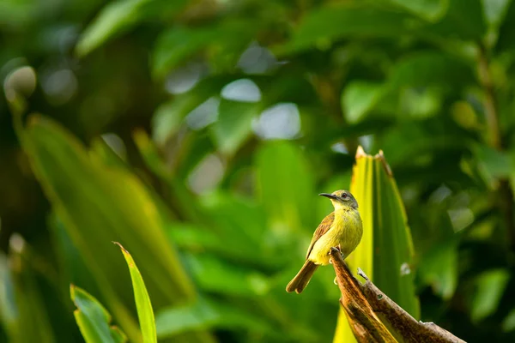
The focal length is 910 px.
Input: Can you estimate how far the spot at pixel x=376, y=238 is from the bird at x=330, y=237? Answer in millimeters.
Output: 164 millimeters
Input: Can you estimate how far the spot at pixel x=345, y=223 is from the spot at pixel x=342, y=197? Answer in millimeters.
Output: 28 millimeters
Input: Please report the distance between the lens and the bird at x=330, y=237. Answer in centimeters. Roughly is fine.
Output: 80 centimeters
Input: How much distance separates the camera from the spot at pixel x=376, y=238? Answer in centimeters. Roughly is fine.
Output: 95 centimeters
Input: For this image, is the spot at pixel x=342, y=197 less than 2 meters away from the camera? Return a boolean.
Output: true
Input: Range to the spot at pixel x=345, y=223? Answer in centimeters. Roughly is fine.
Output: 80 centimeters
